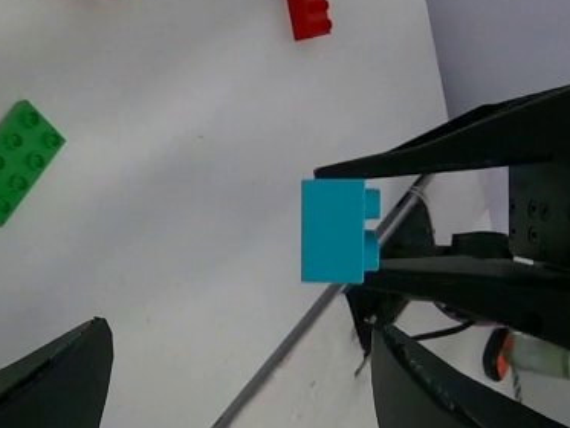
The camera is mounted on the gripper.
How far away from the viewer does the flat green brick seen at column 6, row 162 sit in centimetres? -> ~31.4 centimeters
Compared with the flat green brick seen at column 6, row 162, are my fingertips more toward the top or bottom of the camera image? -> bottom
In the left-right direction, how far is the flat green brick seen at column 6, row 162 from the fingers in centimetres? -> 13.1 centimeters left
